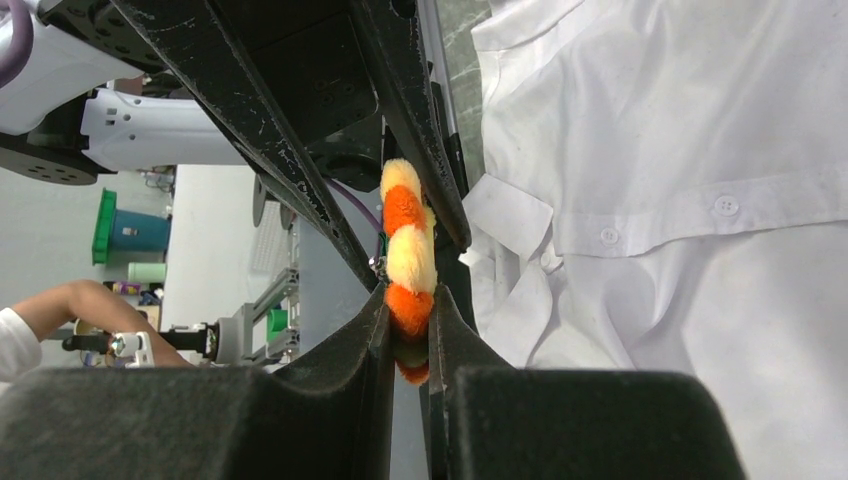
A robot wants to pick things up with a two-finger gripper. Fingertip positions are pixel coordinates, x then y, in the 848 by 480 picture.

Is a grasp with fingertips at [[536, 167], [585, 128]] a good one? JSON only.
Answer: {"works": false, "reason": "misses"}

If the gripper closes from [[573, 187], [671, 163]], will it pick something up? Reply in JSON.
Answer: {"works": false, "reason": "misses"}

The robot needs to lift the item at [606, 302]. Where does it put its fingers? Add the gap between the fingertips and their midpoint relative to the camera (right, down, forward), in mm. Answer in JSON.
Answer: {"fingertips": [[553, 272], [597, 245]], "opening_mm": 43, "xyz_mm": [95, 14, 289]}

